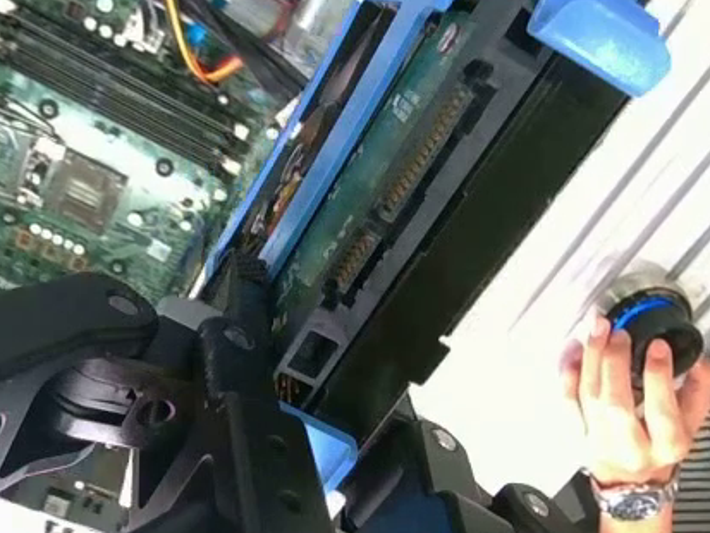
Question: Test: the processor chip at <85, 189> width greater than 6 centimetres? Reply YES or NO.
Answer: NO

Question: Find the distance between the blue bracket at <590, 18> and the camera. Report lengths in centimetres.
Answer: 9.1 centimetres

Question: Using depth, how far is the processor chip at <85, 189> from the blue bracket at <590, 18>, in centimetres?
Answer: 37.3 centimetres

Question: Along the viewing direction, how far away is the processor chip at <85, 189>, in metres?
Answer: 0.426 metres

